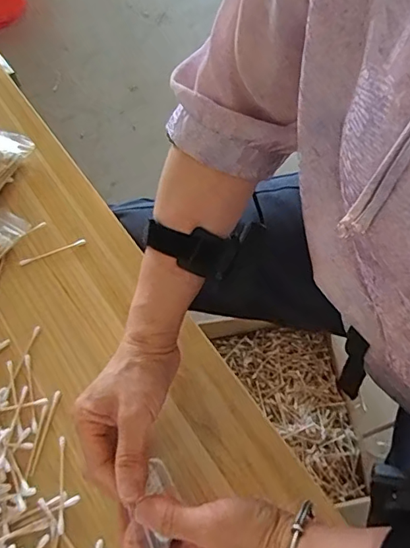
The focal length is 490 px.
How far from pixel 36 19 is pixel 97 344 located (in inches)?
46.63

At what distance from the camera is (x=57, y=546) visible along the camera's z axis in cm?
44.0

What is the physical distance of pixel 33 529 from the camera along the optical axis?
0.444 m

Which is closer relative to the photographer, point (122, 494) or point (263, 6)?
point (263, 6)

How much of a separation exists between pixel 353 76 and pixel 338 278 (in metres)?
0.136

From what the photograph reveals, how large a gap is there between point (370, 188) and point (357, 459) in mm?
765

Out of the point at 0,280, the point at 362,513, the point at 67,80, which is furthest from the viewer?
the point at 67,80

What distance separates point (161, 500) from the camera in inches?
14.92

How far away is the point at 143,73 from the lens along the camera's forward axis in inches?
49.47

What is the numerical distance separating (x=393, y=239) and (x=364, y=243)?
26 millimetres

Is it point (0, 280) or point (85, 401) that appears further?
point (0, 280)

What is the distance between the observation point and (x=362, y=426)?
88.7 cm

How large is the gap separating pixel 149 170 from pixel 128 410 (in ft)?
2.738

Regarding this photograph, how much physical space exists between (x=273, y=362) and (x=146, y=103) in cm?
71.6

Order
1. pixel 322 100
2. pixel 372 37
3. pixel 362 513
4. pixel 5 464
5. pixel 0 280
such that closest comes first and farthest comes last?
pixel 372 37
pixel 322 100
pixel 5 464
pixel 0 280
pixel 362 513

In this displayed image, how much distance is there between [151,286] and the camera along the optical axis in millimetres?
393

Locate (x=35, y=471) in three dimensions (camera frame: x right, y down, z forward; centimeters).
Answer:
(-14.6, 16.5, 46.3)

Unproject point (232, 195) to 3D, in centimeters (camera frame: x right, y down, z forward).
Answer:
(2.2, -6.3, 38.2)

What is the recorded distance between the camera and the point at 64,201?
573 millimetres

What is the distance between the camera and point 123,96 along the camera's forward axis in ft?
4.044

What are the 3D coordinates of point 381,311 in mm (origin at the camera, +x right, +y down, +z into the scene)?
(101, 20, 285)

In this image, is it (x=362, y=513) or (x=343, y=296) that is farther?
(x=362, y=513)

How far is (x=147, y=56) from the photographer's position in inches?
50.28
